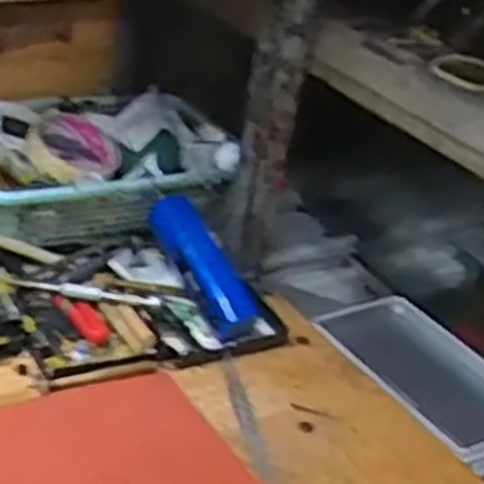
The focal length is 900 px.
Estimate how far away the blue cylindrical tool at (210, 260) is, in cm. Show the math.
Edge pixels: (160, 197), (247, 334)
Physical size across the view ≈ 13.3 cm
Apparent size = √((247 - 160)² + (334 - 197)²) = 162 px
Depth = focal length × physical size / apparent size = 900 × 13.3 / 162 = 73.9 cm
